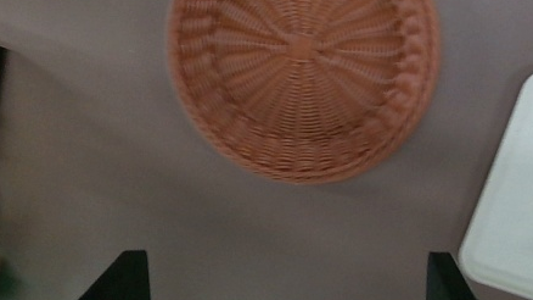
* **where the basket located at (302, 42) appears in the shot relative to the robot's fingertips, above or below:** above
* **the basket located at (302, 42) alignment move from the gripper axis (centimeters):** left: 1.3; up: 6.1
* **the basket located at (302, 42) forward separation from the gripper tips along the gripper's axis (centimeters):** 38.5
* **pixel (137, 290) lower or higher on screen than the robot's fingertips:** lower
